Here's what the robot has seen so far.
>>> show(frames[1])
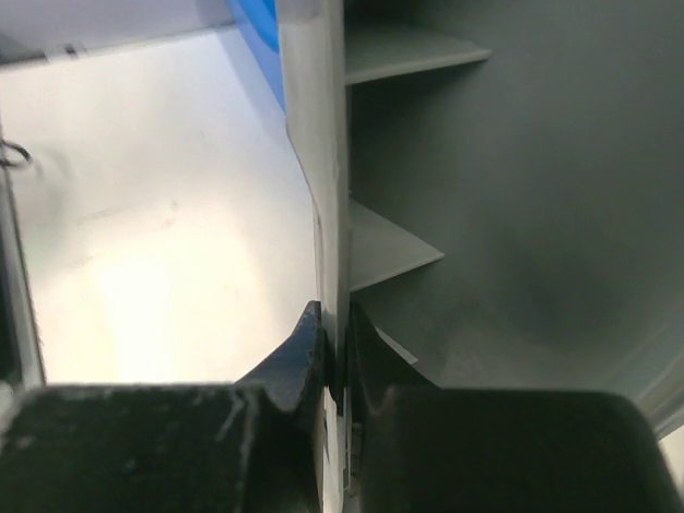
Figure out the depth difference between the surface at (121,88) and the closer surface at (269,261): Approx. 0.070 metres.
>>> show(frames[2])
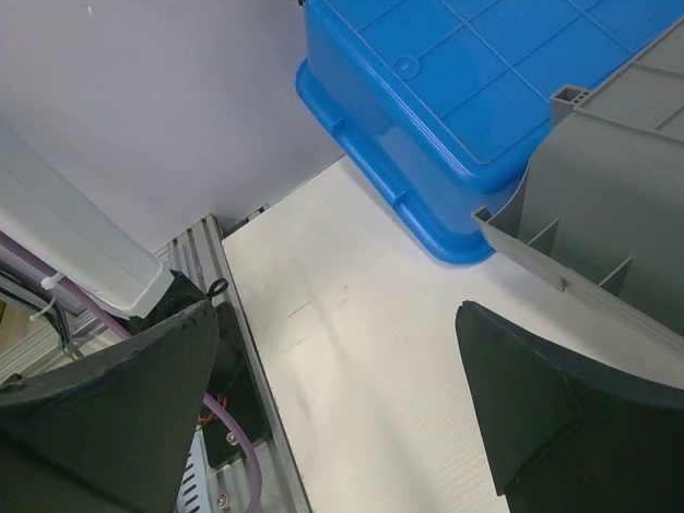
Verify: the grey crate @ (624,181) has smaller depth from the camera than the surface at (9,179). Yes.
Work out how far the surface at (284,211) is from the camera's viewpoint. Approx. 0.619 metres.
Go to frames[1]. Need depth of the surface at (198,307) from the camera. Approx. 0.335 metres.
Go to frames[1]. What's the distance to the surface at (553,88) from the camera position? Approx. 0.134 metres.
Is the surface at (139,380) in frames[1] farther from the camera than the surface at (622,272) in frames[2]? Yes.
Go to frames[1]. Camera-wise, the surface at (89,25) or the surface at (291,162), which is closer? The surface at (291,162).
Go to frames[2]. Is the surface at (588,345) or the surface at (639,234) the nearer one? The surface at (639,234).
